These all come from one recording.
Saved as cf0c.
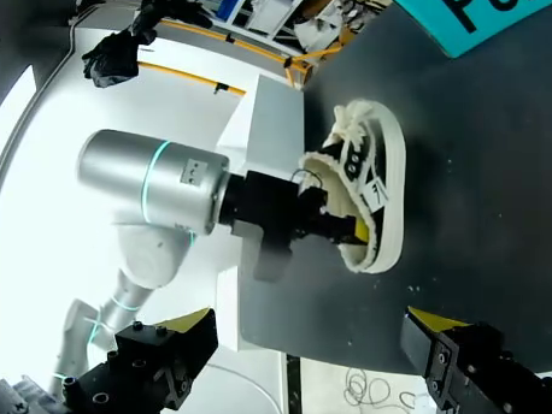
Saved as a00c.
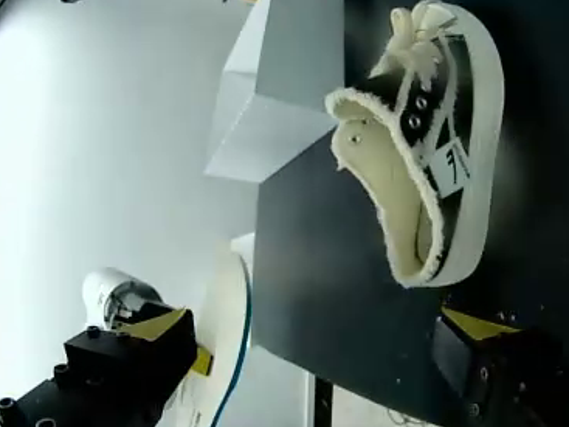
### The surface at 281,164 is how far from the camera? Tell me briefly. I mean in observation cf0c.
The camera is separated from the surface at 281,164 by 0.543m.

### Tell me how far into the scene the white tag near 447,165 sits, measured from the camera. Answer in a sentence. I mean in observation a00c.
Along the camera's viewing axis, the white tag near 447,165 is 0.206m out.

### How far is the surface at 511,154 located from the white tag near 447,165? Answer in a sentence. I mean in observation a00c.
The surface at 511,154 and the white tag near 447,165 sit about 0.063m from each other.

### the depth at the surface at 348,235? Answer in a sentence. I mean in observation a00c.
Seen from the camera, the surface at 348,235 lies at a depth of 0.416m.

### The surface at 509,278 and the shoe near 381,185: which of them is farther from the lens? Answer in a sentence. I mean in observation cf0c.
Measured from the camera, the farther of the surface at 509,278 and the shoe near 381,185 is the shoe near 381,185.

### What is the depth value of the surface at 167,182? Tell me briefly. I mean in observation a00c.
The surface at 167,182 appears at a camera distance of 1.557m.

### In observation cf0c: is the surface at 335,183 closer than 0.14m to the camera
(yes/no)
no

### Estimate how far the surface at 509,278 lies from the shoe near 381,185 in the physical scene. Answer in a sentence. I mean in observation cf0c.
As the crow flies, the shoe near 381,185 to the surface at 509,278 is 0.188m.

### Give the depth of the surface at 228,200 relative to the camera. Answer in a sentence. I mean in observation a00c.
The distance from the camera to the surface at 228,200 is 1.666m.

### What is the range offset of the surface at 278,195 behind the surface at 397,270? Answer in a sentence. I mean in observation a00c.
Compared with the surface at 397,270, the surface at 278,195 is farther from the lens by 0.415m.

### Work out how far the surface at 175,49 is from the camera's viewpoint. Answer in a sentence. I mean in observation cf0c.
Seen from the camera, the surface at 175,49 lies at a depth of 1.790m.

